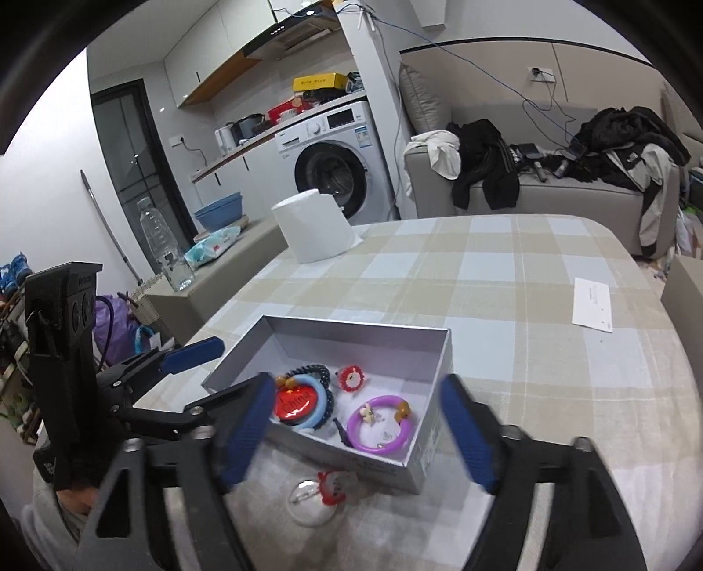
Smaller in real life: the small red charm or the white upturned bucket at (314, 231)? the small red charm
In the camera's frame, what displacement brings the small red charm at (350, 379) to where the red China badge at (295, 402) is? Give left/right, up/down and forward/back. 0.044 metres left / 0.015 metres down / 0.022 metres back
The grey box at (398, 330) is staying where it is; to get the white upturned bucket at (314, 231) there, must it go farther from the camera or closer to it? closer
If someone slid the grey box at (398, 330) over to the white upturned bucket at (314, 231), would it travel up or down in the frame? up
